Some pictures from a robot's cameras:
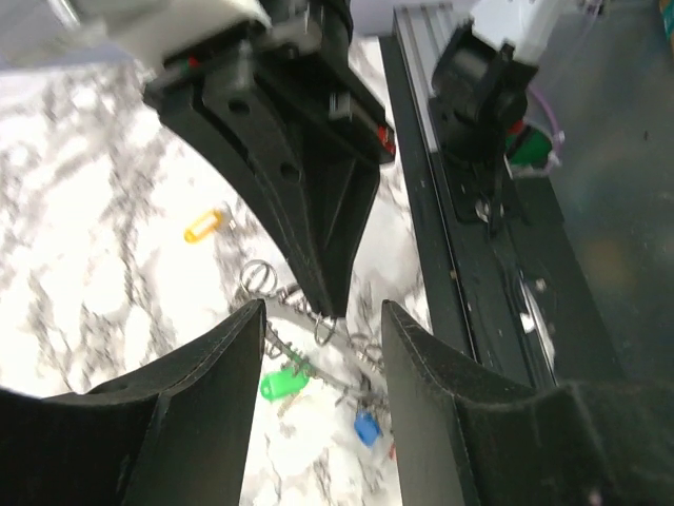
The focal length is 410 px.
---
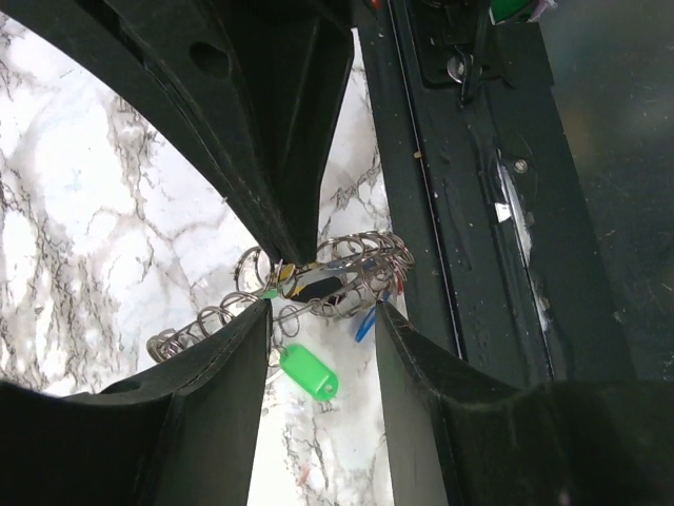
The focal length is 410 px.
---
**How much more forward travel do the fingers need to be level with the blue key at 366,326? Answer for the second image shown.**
7.7 centimeters from the fingertips.

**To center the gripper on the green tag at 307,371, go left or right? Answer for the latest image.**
Left, as far as I can tell.

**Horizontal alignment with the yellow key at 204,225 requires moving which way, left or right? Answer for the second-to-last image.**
Easy: left.

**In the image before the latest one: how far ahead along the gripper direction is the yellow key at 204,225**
That'd be 24.5 centimeters.

